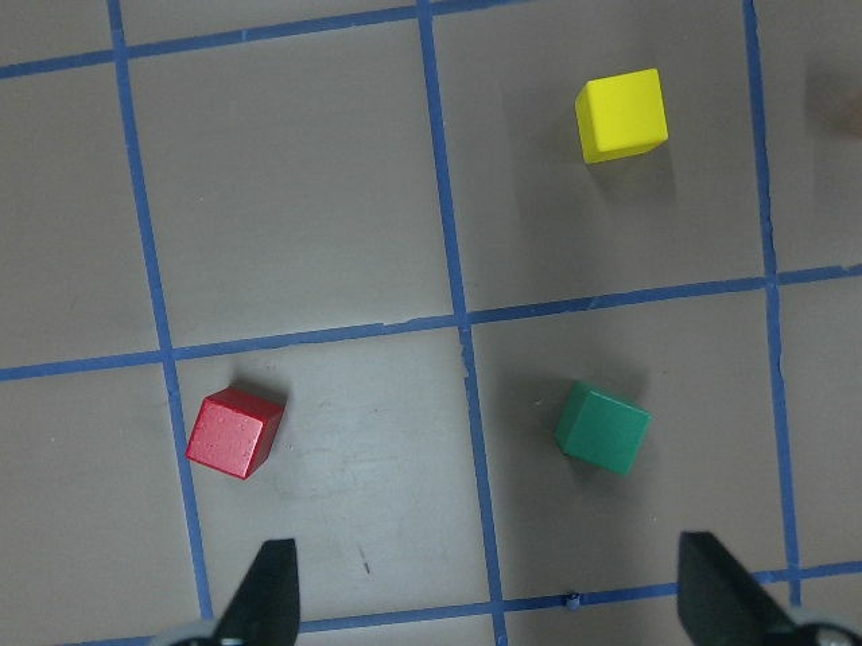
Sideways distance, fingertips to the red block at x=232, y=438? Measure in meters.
0.161 m left, approximately.
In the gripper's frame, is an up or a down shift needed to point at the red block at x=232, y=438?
Shift down.
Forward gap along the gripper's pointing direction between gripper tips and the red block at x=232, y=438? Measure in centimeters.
Roughly 28.5 cm ahead of the tips.
